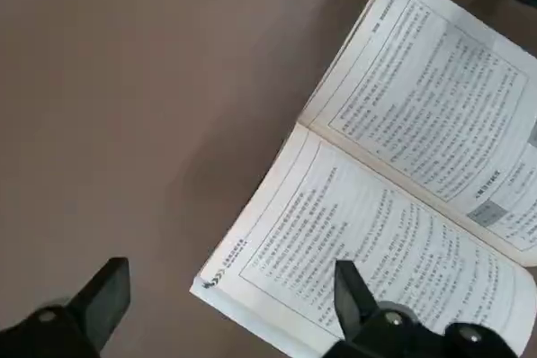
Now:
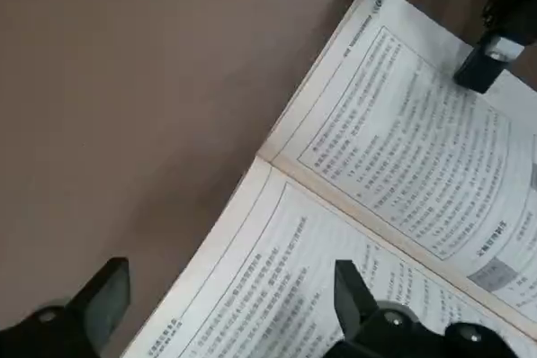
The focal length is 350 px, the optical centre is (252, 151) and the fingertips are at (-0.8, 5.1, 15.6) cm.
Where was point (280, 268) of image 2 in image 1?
[317, 203]
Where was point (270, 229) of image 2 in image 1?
[309, 176]
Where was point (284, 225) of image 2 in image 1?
[319, 173]
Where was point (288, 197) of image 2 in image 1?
[321, 154]
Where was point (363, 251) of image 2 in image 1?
[381, 194]
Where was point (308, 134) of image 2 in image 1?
[337, 105]
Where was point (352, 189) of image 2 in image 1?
[372, 147]
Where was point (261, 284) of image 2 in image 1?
[303, 215]
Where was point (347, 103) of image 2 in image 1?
[371, 78]
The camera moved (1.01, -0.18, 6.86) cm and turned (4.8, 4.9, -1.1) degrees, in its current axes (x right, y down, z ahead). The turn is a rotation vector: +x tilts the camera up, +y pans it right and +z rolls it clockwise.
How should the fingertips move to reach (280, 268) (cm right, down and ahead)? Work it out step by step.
In image 1: (317, 203)
Lens distortion: small
Corrected for the turn = (317, 203) rotated by (-4.8, -4.9, 1.1) degrees = (286, 234)
Parallax in y = 234 − 268 = -34 px
Pixels from centre = 234 − 151 = 83 px
Depth = (focal length × move down − pixels from centre × move ahead) ÷ parallax = (350 × (-0.18) − 83 × 6.86) ÷ (-34) = (-63 − 569.38) ÷ (-34) = -632.38 ÷ (-34) = 18.6 cm
Right of the camera = (x − centre x) × depth ÷ focal length = (280 − 252) × 18.6 ÷ 350 = 1.5 cm
Down from the camera = (y − centre y) × depth ÷ focal length = (268 − 151) × 18.6 ÷ 350 = 6.2 cm
Offset = (right, down, depth) − fingertips = (1.5, 6.2, 18.6) − (-0.8, 5.1, 15.6) = (2.3, 1.1, 3.0) cm
If I closed now, would that point be between the fingertips? no
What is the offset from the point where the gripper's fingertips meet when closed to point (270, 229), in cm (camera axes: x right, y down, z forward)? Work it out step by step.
In image 1: (309, 176)
Lens distortion: small
Corrected for the turn = (309, 176) rotated by (-4.8, -4.9, 1.1) degrees = (278, 206)
Parallax in y = 206 − 229 = -23 px
Pixels from centre = 206 − 151 = 55 px
Depth = (focal length × move down − pixels from centre × move ahead) ÷ parallax = (350 × (-0.18) − 55 × 6.86) ÷ (-23) = (-63 − 377.3) ÷ (-23) = -440.3 ÷ (-23) = 19.1 cm
Right of the camera = (x − centre x) × depth ÷ focal length = (270 − 252) × 19.1 ÷ 350 = 1.0 cm
Down from the camera = (y − centre y) × depth ÷ focal length = (229 − 151) × 19.1 ÷ 350 = 4.3 cm
Offset = (right, down, depth) − fingertips = (1.0, 4.3, 19.1) − (-0.8, 5.1, 15.6) = (1.8, -0.8, 3.5) cm
If I closed now, would that point be between the fingertips? no
